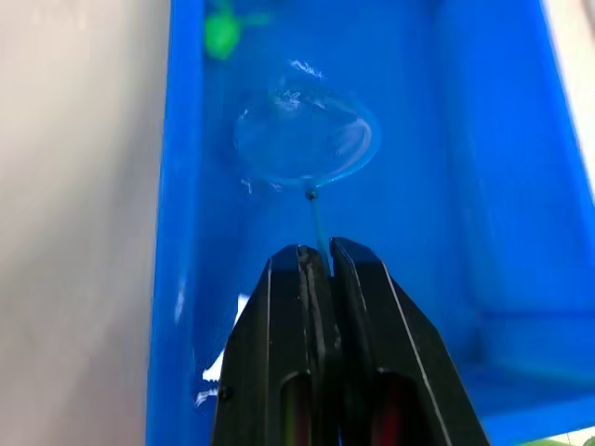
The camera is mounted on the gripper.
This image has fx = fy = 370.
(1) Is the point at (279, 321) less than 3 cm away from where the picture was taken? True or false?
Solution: false
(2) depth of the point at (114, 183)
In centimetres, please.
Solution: 16.0
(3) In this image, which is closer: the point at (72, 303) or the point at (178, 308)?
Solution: point at (178, 308)
